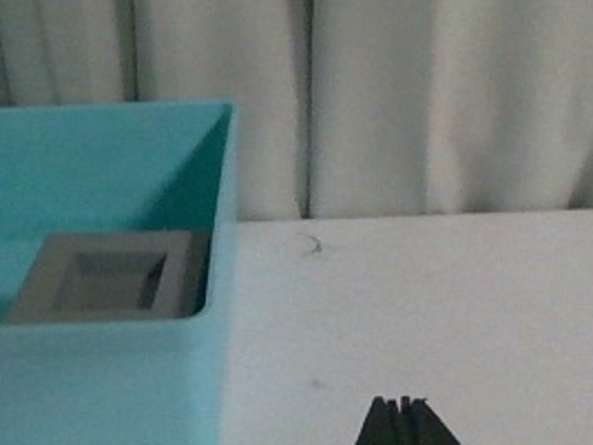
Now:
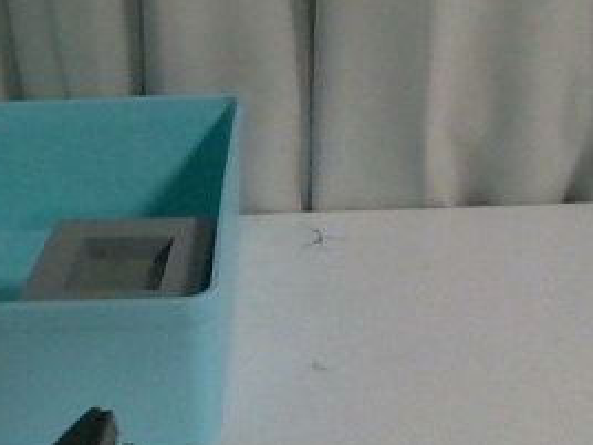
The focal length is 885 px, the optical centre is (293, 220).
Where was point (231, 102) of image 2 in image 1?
[226, 109]
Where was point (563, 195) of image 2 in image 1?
[567, 201]
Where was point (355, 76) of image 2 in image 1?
[354, 81]
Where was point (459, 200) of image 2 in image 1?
[461, 206]
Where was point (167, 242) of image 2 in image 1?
[160, 257]
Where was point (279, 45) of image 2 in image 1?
[276, 49]
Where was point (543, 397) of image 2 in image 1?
[549, 415]
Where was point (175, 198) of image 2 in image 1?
[169, 208]
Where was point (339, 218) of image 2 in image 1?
[338, 225]
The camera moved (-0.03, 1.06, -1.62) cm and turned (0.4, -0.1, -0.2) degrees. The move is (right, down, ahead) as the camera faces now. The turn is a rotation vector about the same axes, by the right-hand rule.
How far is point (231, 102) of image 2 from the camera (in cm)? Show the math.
Same point in image 1: (226, 109)
Lens distortion: small
Corrected for the turn = (226, 109) rotated by (-0.4, 0.1, 0.2) degrees = (228, 115)
Disparity in y = 115 - 102 = 13 px
Pixels from centre = 115 - 220 = -105 px
Depth = (focal length × move down - pixels from centre × move ahead) / disparity = (885 × 1.06 - (-105) × (-1.62)) / 13 = (938.1 - 170.1) / 13 = 768 / 13 = 59.1 cm
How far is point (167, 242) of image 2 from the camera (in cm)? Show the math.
Same point in image 1: (160, 257)
Lens distortion: small
Corrected for the turn = (160, 257) rotated by (-0.4, 0.1, 0.2) degrees = (161, 263)
Disparity in y = 263 - 242 = 21 px
Pixels from centre = 263 - 220 = 43 px
Depth = (focal length × move down - pixels from centre × move ahead) / disparity = (885 × 1.06 - 43 × (-1.62)) / 21 = (938.1 - (-69.66)) / 21 = 1007.76 / 21 = 48.0 cm
